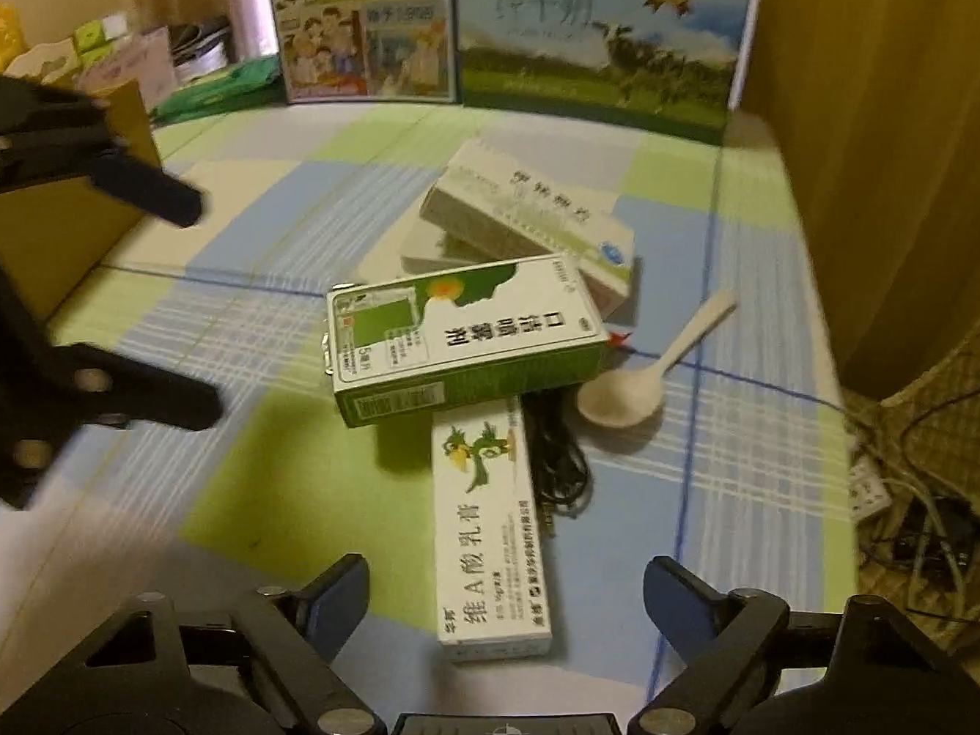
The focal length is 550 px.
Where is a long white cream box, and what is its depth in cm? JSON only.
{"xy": [493, 535], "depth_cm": 20.5}
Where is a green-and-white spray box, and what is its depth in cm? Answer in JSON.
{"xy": [464, 344], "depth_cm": 22.2}
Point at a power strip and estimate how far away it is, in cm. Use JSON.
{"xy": [874, 491], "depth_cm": 57.6}
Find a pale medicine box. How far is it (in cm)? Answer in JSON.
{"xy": [530, 220], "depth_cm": 28.5}
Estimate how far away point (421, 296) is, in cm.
23.5
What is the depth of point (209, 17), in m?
1.129
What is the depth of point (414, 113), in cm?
50.6
